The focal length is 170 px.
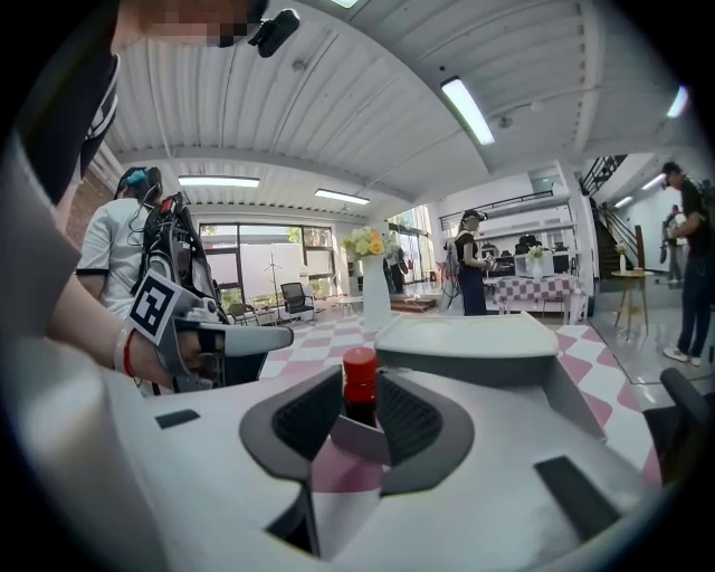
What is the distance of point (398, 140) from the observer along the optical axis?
2047mm

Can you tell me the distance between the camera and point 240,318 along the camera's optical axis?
3.02 m

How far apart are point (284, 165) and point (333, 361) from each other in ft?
9.29

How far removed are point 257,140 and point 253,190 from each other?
4.732 feet

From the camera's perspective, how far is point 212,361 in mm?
151

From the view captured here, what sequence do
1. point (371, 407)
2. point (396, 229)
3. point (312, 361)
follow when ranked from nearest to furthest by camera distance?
point (371, 407)
point (312, 361)
point (396, 229)

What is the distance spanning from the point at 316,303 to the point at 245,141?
11.478ft

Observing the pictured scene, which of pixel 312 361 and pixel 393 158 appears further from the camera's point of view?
pixel 393 158

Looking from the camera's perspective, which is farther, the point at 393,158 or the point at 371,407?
the point at 393,158

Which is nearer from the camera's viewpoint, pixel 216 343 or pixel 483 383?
pixel 216 343

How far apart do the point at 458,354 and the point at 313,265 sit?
4569 millimetres

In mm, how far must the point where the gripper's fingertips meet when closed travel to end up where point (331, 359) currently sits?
281

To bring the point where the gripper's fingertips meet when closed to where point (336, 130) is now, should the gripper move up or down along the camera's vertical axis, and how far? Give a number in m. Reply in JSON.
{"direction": "up", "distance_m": 2.073}

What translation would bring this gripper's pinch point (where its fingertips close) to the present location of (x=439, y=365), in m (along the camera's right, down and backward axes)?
(0.116, 0.059, -0.091)

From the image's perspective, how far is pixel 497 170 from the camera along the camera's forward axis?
2.40 meters

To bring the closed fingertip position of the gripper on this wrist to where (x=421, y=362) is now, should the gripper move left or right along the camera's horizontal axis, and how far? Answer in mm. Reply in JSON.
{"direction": "right", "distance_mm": 94}

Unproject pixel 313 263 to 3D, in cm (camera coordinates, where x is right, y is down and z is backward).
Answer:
(-120.9, -51.4, -451.7)

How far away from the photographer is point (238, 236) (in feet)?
11.68

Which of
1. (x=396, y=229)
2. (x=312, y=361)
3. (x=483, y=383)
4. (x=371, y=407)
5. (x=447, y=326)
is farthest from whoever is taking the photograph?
(x=396, y=229)

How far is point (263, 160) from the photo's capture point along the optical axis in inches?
76.40

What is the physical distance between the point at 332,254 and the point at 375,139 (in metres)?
3.22

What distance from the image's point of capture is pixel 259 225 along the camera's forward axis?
12.669 feet

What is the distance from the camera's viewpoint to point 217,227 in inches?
129.00

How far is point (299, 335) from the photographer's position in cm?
53.6

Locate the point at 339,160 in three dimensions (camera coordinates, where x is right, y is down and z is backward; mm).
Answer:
(-309, -2035, -2460)

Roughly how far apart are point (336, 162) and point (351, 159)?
0.26 meters

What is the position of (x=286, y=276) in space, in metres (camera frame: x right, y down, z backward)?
(-1.863, -0.141, -4.235)
